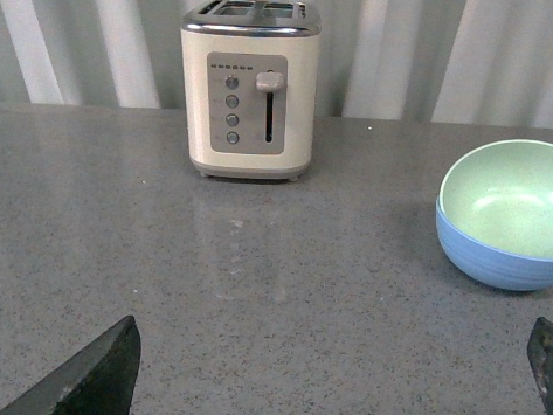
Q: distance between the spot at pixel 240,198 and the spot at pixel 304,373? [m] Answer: 0.272 m
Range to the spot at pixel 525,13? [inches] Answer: 28.1 in
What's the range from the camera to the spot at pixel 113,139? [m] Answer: 0.707 m
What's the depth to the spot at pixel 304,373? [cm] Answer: 31.3 cm
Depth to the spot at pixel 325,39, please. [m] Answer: 0.765 m
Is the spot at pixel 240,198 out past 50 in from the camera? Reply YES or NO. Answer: NO
